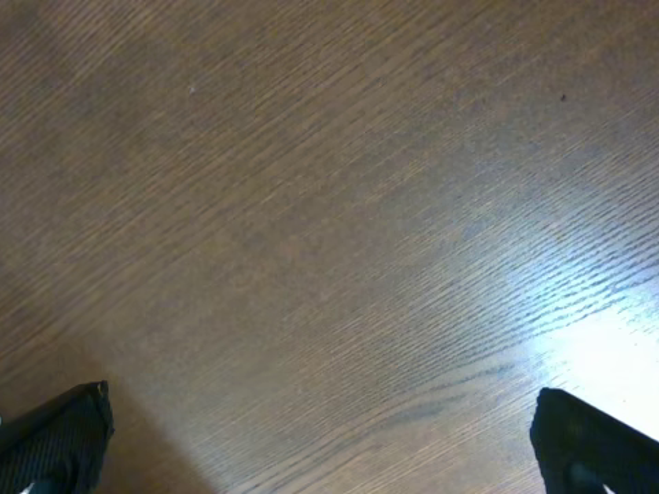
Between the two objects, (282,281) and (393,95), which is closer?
(393,95)

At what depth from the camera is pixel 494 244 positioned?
9.60 inches

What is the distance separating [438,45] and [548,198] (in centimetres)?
9.8

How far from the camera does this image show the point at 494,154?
9.10 inches

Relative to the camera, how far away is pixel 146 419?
26.9 centimetres

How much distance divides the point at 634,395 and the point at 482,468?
0.101 meters

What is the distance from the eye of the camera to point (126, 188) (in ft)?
0.765

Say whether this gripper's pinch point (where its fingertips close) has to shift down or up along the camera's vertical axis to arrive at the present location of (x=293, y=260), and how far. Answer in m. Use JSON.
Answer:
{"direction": "up", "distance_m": 0.027}

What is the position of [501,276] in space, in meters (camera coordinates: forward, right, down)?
(0.249, 0.095, 0.016)

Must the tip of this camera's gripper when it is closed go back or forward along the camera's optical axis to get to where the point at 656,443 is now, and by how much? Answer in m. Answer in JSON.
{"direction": "back", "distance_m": 0.026}

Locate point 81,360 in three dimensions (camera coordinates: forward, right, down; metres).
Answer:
(0.259, -0.147, 0.067)

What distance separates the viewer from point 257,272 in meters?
0.246

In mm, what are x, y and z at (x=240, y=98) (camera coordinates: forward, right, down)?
(222, -45, -75)

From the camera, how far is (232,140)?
0.747 feet

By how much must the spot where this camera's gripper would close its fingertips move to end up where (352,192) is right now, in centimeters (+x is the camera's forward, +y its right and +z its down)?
(14.1, 1.5, -6.3)

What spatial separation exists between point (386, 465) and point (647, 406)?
0.528ft

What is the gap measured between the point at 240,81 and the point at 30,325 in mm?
185

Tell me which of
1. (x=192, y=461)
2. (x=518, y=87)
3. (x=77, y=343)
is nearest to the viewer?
(x=518, y=87)

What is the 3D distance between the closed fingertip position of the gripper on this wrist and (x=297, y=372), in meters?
0.173

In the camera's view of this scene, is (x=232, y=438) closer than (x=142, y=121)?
No

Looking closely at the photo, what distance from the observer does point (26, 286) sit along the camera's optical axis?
0.246 metres

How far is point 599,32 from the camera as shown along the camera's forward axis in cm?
21.7

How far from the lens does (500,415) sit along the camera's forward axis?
0.271 m

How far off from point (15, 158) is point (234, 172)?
11.6 centimetres

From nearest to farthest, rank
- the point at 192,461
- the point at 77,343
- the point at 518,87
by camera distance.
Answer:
the point at 518,87 → the point at 77,343 → the point at 192,461

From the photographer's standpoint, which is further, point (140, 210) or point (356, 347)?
point (356, 347)

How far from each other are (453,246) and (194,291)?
146 mm
